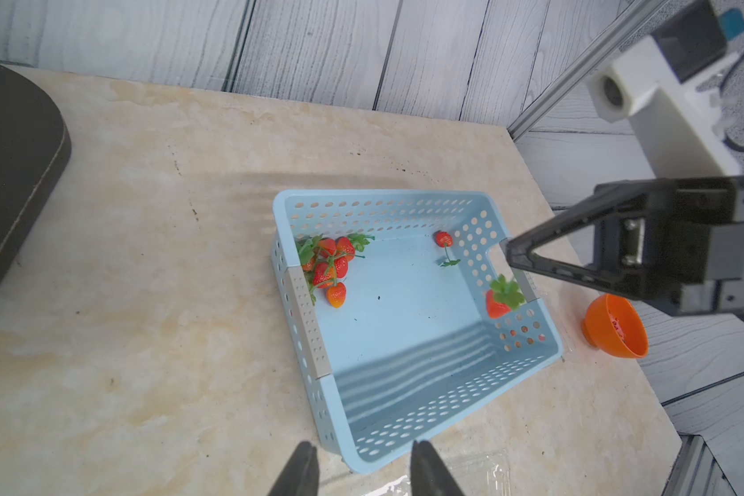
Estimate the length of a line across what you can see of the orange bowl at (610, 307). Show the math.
Actual size ≈ 11.2 cm
Edges: (586, 314), (647, 338)
Apparent size = √((647 - 586)² + (338 - 314)²) = 66 px
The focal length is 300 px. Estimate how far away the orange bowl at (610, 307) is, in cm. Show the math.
Distance = focal length · actual size / apparent size = 300 · 11.2 / 66 = 50.9 cm
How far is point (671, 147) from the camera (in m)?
0.160
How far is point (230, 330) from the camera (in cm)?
26.4
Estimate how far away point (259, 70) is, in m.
0.368
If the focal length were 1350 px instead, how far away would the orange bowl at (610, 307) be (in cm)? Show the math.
Distance = focal length · actual size / apparent size = 1350 · 11.2 / 66 = 229.1 cm
